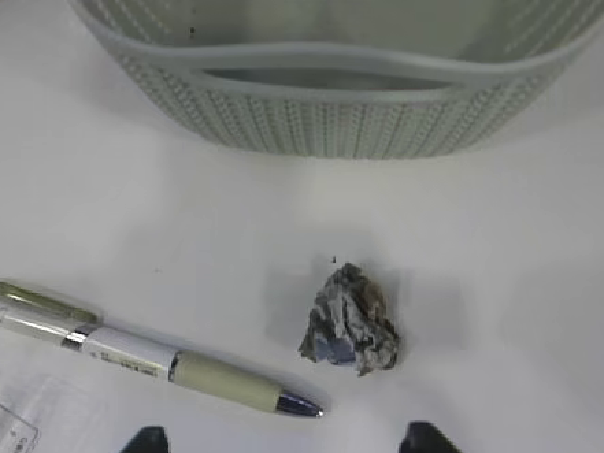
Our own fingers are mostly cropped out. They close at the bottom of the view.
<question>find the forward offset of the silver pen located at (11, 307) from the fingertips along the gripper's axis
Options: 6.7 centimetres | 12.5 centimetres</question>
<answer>12.5 centimetres</answer>
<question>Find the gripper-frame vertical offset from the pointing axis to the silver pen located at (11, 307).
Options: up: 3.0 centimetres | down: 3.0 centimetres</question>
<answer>down: 3.0 centimetres</answer>
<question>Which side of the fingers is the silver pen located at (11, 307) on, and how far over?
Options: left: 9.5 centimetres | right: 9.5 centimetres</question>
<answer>left: 9.5 centimetres</answer>
